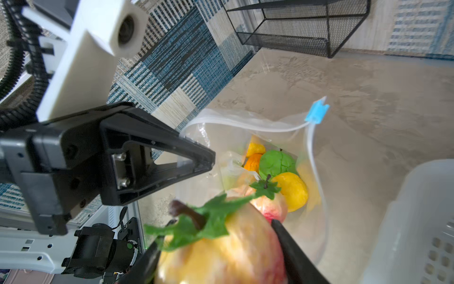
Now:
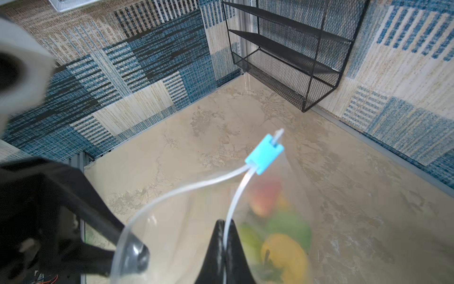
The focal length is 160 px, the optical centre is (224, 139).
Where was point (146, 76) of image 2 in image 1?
[165, 87]
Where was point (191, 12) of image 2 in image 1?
[189, 12]
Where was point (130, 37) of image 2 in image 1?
[142, 56]
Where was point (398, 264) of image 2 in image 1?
out of view
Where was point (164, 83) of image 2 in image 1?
[182, 89]
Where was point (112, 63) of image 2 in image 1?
[134, 84]
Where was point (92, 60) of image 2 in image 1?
[119, 87]
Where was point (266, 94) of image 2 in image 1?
[285, 62]
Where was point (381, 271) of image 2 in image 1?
out of view
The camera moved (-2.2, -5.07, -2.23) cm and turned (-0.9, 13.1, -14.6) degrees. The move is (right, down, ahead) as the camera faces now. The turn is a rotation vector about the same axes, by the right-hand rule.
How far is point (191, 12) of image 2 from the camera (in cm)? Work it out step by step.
In image 1: (189, 12)
Lens distortion: small, but non-square pixels can throw off triangulation
Depth ~ 51.9 cm
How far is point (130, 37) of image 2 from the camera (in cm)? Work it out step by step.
In image 1: (142, 56)
Lens distortion: small, but non-square pixels can throw off triangulation
Depth ~ 47.1 cm
